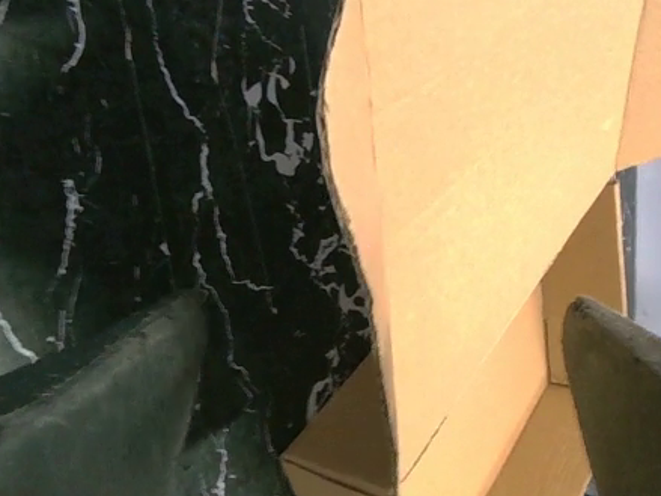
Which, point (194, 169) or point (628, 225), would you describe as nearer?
point (194, 169)

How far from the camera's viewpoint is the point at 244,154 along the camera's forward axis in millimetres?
243

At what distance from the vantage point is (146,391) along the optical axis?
118 mm

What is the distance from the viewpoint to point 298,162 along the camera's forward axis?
10.45 inches

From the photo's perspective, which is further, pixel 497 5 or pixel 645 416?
pixel 497 5

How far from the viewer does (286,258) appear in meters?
0.266

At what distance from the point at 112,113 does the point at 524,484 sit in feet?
1.178

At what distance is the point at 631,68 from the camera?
0.344 metres

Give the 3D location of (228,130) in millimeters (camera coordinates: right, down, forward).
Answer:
(-36, -42, 236)

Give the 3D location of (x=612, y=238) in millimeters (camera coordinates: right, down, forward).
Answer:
(184, -6, 408)

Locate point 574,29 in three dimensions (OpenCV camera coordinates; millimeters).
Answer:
(95, -85, 242)

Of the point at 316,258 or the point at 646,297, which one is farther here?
the point at 646,297

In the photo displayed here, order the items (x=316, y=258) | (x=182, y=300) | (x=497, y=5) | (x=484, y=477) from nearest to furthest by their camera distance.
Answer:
(x=182, y=300) → (x=497, y=5) → (x=316, y=258) → (x=484, y=477)

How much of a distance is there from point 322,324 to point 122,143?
12.1 cm

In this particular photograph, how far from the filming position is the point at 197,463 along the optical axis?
241 mm

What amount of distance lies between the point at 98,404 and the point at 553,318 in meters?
0.418

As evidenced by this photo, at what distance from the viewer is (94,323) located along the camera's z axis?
0.204m

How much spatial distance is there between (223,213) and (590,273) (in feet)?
0.948

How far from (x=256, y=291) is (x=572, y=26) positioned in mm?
159

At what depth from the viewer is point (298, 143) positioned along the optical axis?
10.41 inches

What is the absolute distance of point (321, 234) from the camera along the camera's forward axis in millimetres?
281

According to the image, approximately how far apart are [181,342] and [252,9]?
14.7cm

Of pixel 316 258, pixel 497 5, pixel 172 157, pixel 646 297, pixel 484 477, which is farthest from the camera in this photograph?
pixel 646 297
